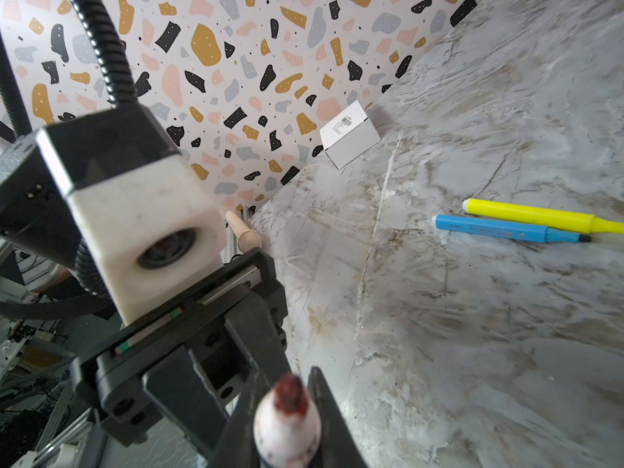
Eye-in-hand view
| the surface at (91, 390) depth from viewpoint | 98 mm |
| the surface at (575, 355) camera range | 206 mm |
| the surface at (112, 207) z distance from camera | 59 mm |
| the surface at (181, 137) z-depth | 581 mm |
